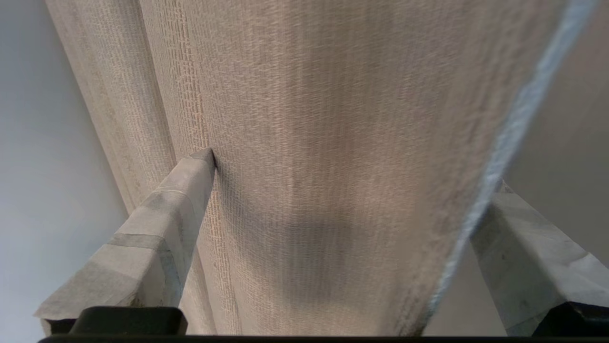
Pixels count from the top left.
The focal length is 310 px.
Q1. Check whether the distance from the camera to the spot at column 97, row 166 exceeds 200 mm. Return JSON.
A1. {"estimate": true}

